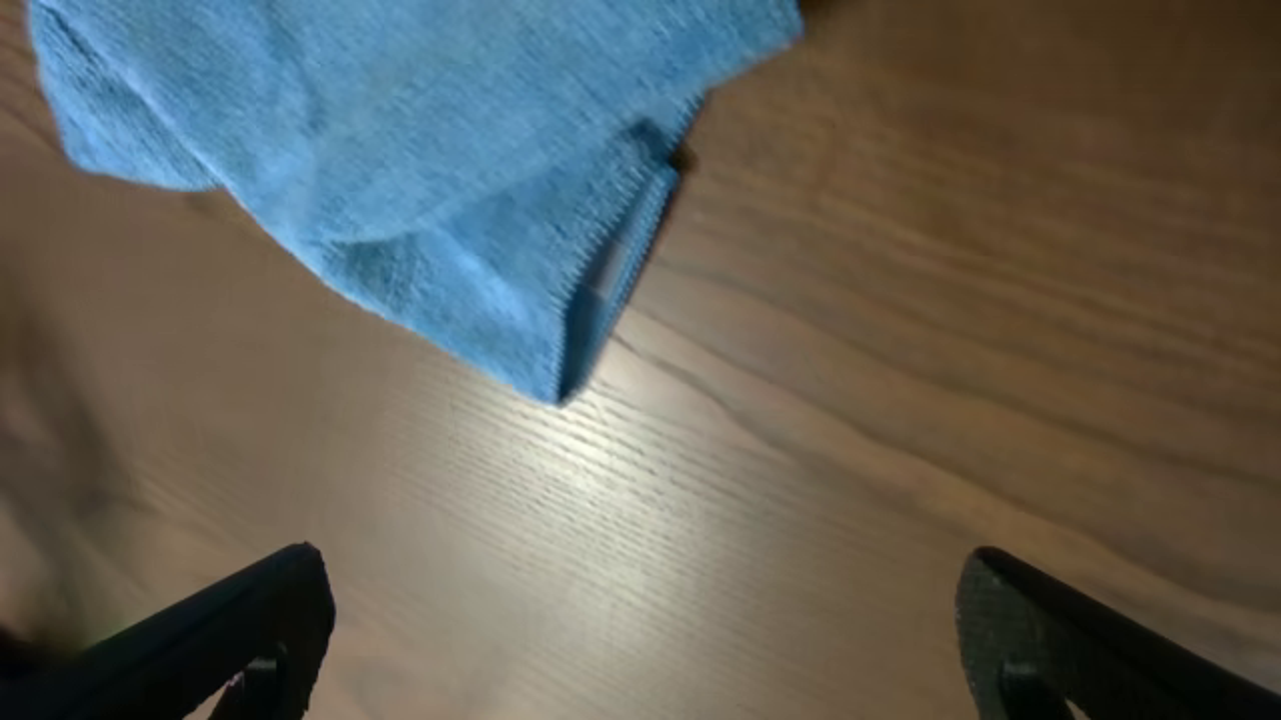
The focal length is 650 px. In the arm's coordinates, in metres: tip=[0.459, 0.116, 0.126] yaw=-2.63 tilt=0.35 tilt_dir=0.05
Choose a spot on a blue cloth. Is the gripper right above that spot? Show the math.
Blue cloth: at (437, 137)
Spot straight below the gripper: (762, 356)
Gap right in the picture ≈ -0.109 m
Gap up in the picture ≈ 0.071 m
Picture right, in the arm's axes = (cos(yaw), sin(yaw)) = (cos(-2.63), sin(-2.63)) = (-0.872, -0.490)
Picture up, in the arm's axes = (-sin(yaw), cos(yaw)) = (0.490, -0.872)
Move = gap right * picture right + gap up * picture up = -0.109 * (-0.872, -0.490) + 0.071 * (0.490, -0.872) = (0.130, -0.009) m
Target = tip + move = (0.459, 0.116) + (0.130, -0.009) = (0.589, 0.107) m
Length of the move = sqrt(0.130^2 + (-0.009)^2) = 0.130 m
Lined up (within 0.02 m)? 0.130 >= 0.02, so no
